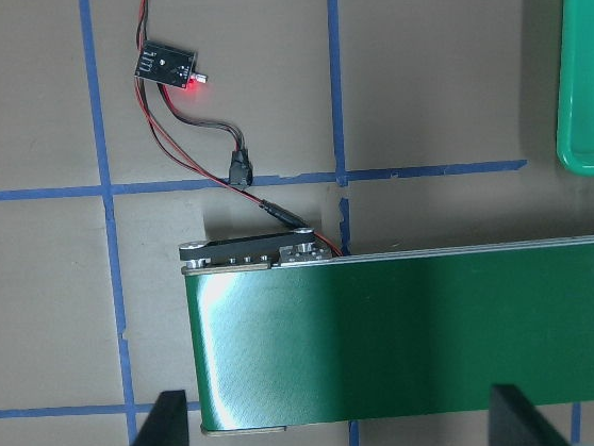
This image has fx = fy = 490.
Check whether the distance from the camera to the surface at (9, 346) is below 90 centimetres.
Yes
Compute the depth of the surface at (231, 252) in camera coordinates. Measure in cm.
44.9 centimetres, roughly.
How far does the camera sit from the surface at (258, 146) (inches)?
About 19.5 inches.
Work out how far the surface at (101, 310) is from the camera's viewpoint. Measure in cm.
Somewhere near 52.2 centimetres.
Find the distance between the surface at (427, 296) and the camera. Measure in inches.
Close to 17.2 inches.
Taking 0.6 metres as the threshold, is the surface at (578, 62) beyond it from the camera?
No
